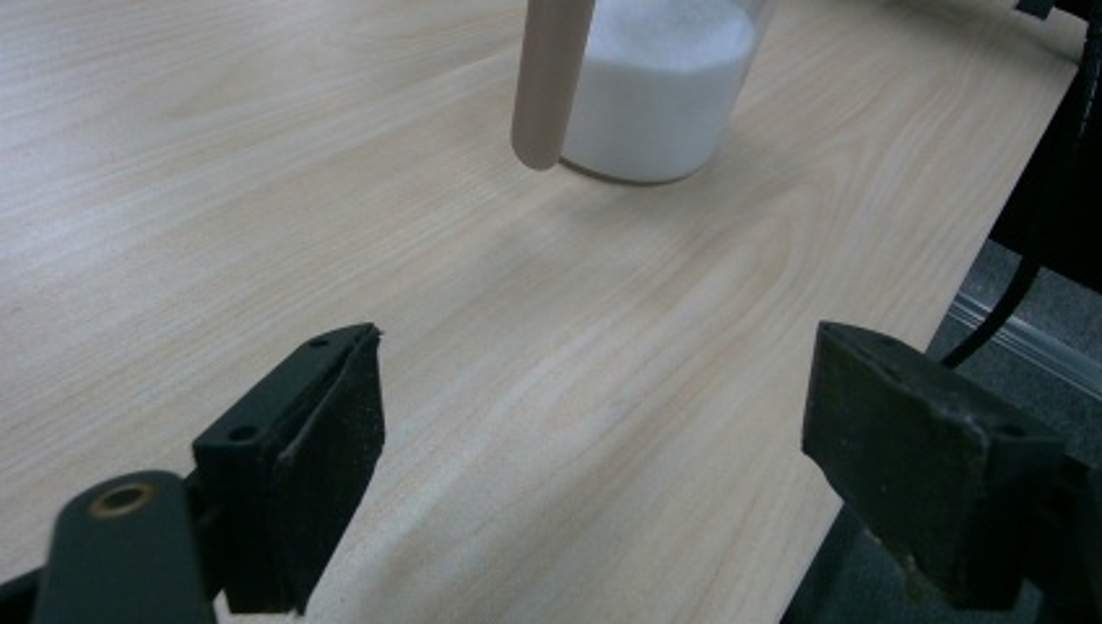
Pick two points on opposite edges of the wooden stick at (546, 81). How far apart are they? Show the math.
Actual size ≈ 1.6 cm
Edges: (519, 76), (575, 87)
Apparent size = √((575 − 519)² + (87 − 76)²) = 57 px
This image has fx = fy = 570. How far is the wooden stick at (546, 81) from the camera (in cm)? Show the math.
Distance = focal length × actual size / apparent size = 570 × 1.6 / 57 = 16.0 cm
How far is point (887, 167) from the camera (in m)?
0.246
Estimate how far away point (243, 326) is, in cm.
15.1
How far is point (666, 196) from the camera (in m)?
0.212
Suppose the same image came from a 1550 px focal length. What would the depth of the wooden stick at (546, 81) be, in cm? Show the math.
Distance = focal length × actual size / apparent size = 1550 × 1.6 / 57 = 43.5 cm
